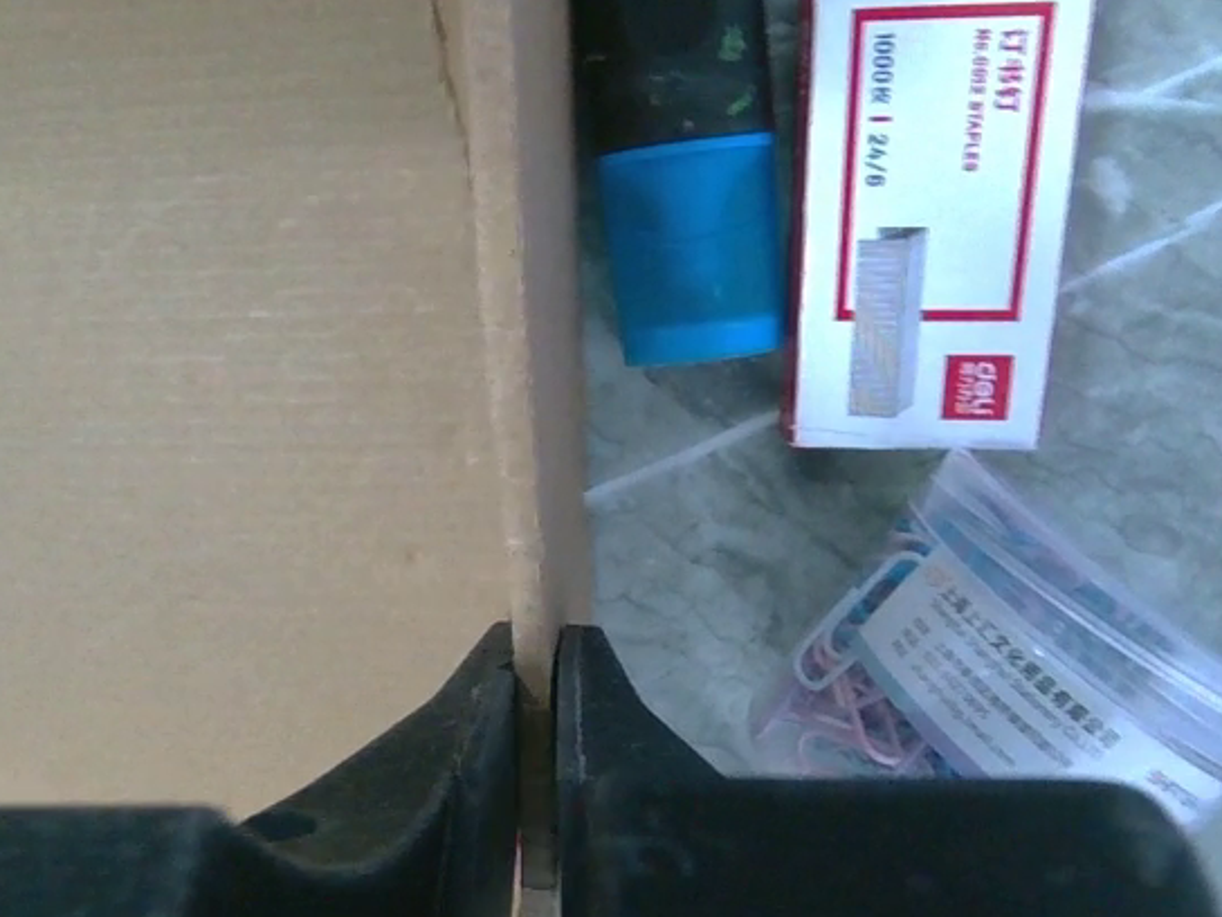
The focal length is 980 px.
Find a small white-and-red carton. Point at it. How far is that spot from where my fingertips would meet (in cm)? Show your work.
Where the fingertips would meet: pixel (548, 646), depth ≈ 14.9 cm
Small white-and-red carton: pixel (942, 68), depth ≈ 13.5 cm
Ahead = object depth - fingertip depth = 13.5 - 14.9 = -1.4 cm
Right of the fingertips ≈ 5.5 cm
Down from the fingertips ≈ -8.2 cm
Total distance = sqrt(ahead^2 + right^2 + down^2) = sqrt((-1.4)^2 + 5.5^2 + (-8.2)^2) = 10.0 cm
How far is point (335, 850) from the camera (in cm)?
4.0
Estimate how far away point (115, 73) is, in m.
0.160
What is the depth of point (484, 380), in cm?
17.1
